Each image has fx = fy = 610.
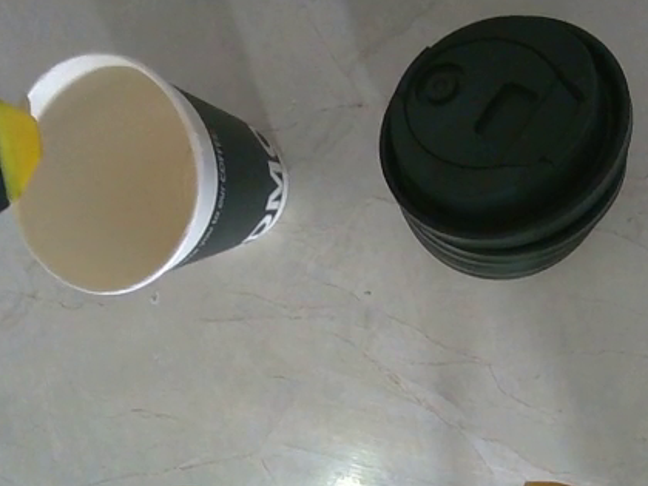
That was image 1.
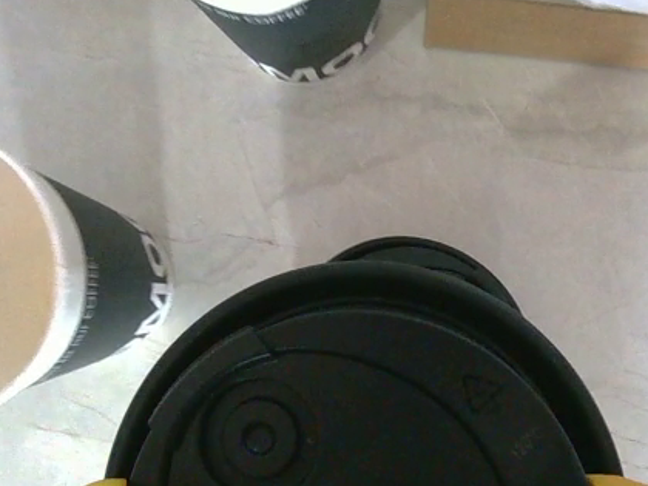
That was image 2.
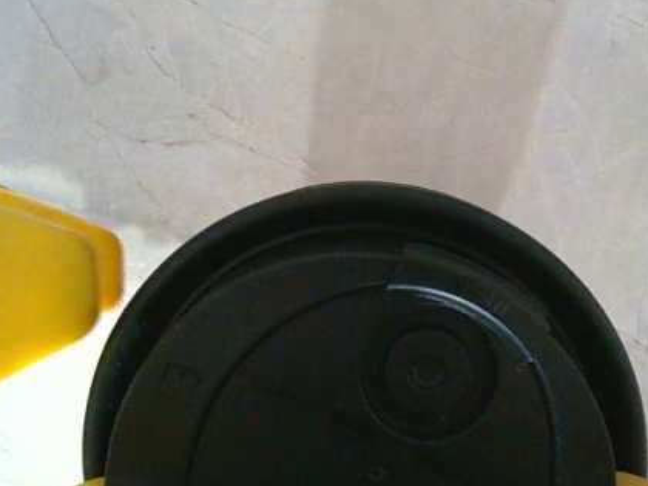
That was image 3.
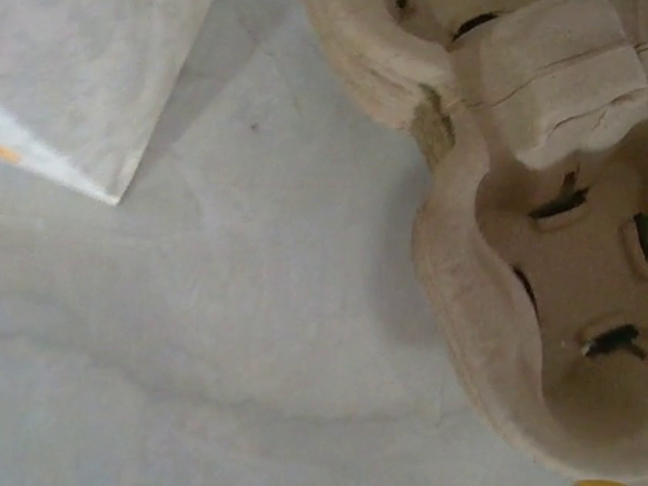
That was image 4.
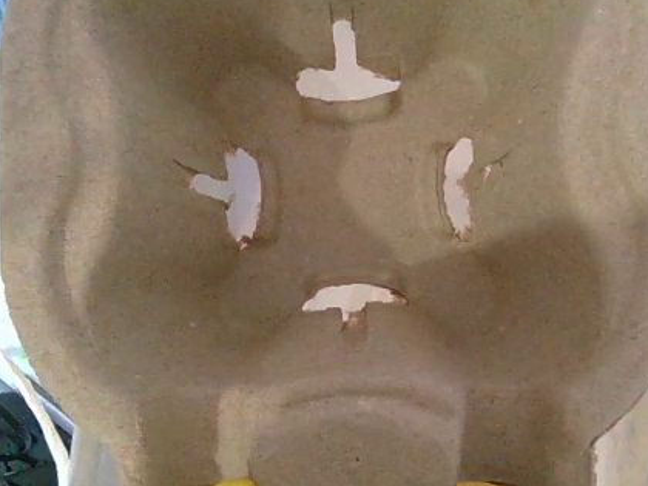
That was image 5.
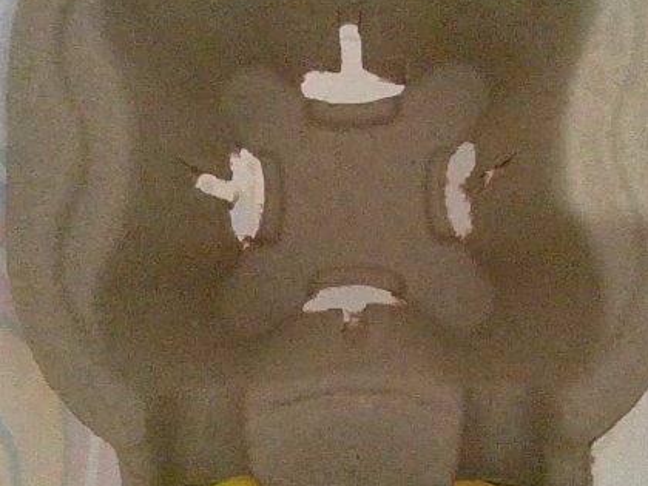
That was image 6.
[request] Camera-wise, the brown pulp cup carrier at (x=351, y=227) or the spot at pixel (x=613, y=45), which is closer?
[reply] The spot at pixel (x=613, y=45) is closer.
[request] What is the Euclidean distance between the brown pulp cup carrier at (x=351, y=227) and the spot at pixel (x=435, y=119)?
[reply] About 0.029 m.
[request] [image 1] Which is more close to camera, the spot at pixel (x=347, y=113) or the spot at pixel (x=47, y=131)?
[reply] It's the spot at pixel (x=47, y=131).
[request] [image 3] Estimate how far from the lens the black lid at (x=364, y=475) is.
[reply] Approximately 0.079 m.
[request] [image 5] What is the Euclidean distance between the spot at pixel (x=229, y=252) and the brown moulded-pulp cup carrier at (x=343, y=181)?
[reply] That's roughly 0.029 m.
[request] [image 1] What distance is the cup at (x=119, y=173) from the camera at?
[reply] Depth: 0.236 m.
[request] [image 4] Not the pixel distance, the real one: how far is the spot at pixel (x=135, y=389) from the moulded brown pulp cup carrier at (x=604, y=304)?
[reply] 0.167 m or so.
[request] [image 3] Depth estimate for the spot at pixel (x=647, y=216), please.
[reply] The spot at pixel (x=647, y=216) sits about 0.188 m away.
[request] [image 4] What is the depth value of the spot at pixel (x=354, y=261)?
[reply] Maybe 0.232 m.
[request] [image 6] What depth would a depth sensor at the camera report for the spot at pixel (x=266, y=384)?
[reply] That's 0.091 m.
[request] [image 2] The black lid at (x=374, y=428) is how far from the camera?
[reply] Approximately 0.086 m.
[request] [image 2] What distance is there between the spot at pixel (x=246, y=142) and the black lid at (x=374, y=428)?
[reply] Somewhere around 0.218 m.
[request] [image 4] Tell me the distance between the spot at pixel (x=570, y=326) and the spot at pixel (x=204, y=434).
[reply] Around 0.133 m.
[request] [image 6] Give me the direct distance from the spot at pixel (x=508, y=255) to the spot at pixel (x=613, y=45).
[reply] My estimate is 0.039 m.
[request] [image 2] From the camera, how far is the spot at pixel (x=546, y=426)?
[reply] About 0.083 m.
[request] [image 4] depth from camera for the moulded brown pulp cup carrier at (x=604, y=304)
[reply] The camera is 0.193 m from the moulded brown pulp cup carrier at (x=604, y=304).
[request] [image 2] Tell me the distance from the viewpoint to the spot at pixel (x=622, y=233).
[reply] It's about 0.256 m away.
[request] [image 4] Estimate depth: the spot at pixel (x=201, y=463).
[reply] 0.216 m or so.
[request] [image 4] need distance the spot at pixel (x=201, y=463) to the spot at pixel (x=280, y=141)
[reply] Estimated: 0.125 m.
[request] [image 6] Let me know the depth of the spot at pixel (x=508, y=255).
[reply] Close to 0.111 m.
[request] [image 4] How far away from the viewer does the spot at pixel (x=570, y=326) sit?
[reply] The camera is 0.191 m from the spot at pixel (x=570, y=326).
